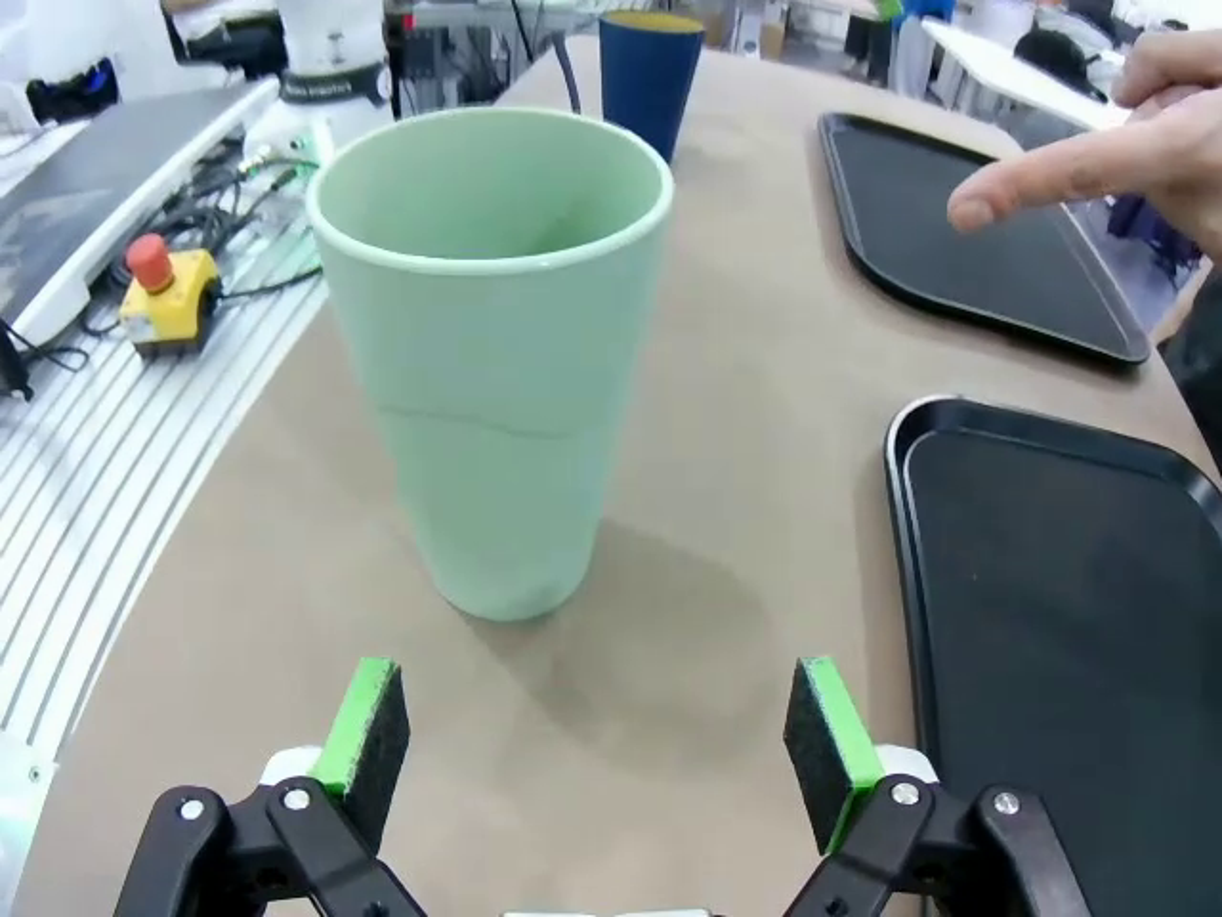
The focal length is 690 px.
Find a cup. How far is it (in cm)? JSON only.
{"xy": [493, 365], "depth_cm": 14.4}
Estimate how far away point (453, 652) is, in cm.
25.0
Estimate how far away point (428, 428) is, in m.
0.164
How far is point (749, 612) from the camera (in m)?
0.269
